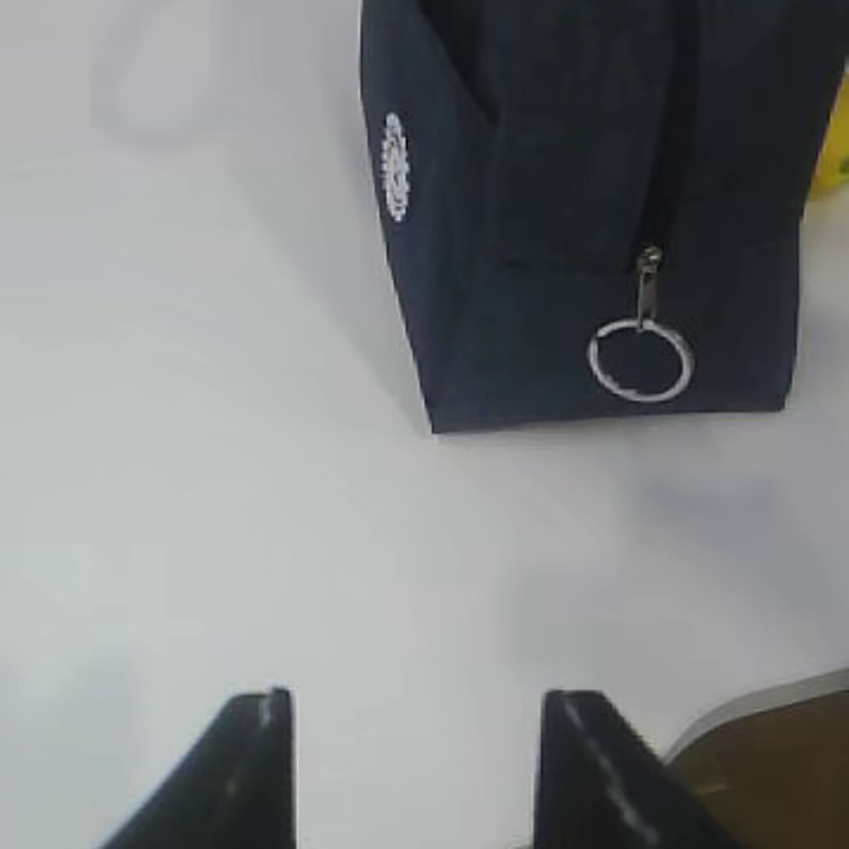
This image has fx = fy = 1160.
In the left-right direction, how far is the lunch bag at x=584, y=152 from the fingers (inches)?
Answer:
1.8 in right.
